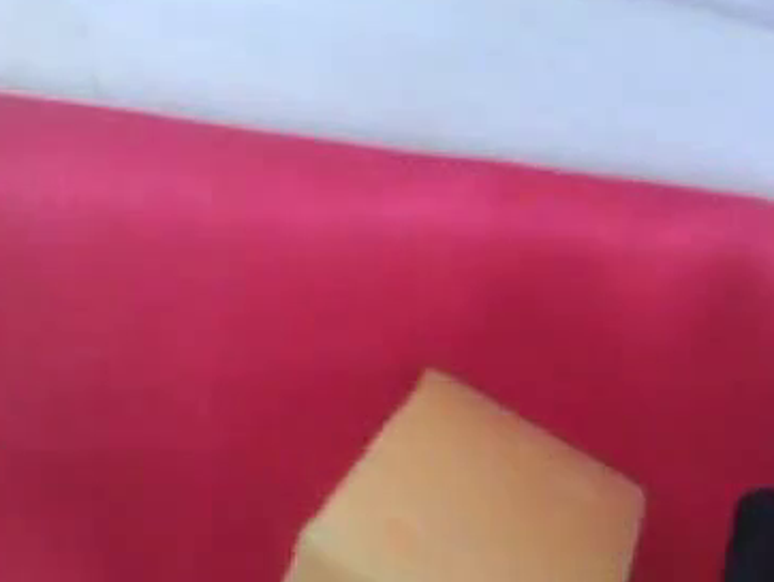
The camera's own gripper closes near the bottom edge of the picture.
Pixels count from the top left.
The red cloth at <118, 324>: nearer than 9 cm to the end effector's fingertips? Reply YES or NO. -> YES
